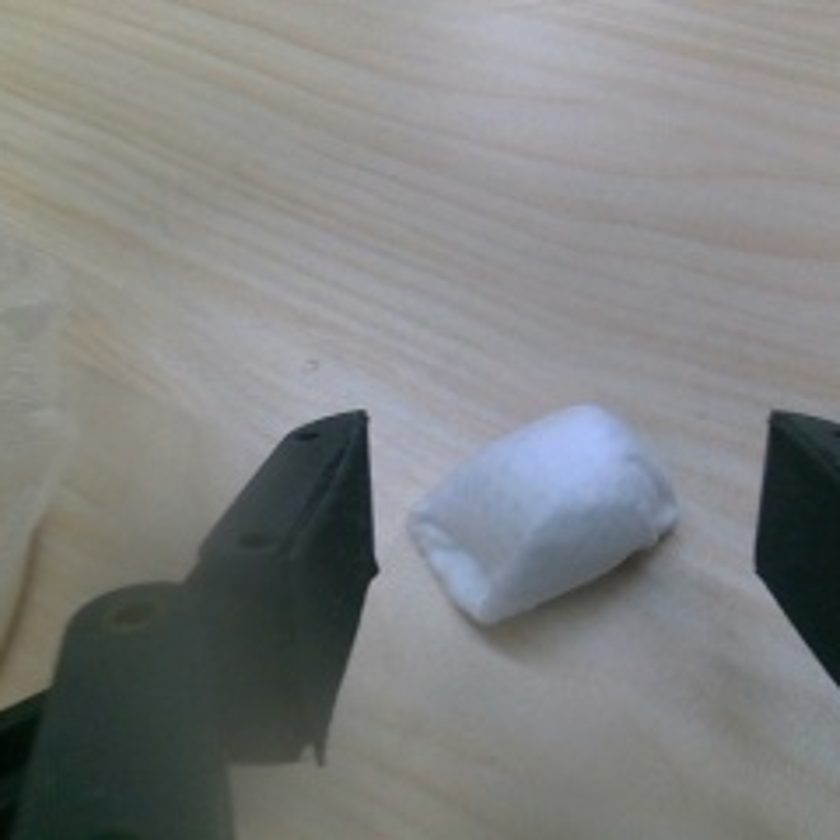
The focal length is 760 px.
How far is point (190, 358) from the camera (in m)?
0.18
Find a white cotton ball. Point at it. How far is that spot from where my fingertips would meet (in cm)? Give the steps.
Where the fingertips would meet: pixel (559, 463), depth ≈ 11.2 cm
White cotton ball: pixel (558, 498), depth ≈ 13.0 cm
Ahead = object depth − fingertip depth = 13.0 − 11.2 = 1.8 cm
Right of the fingertips ≈ 0.1 cm
Down from the fingertips ≈ 0.7 cm
Straight-line distance = √(ahead² + right² + down²) = √(1.8² + 0.1² + 0.7²) = 1.9 cm
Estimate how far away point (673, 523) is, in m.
0.14
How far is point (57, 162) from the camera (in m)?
0.22
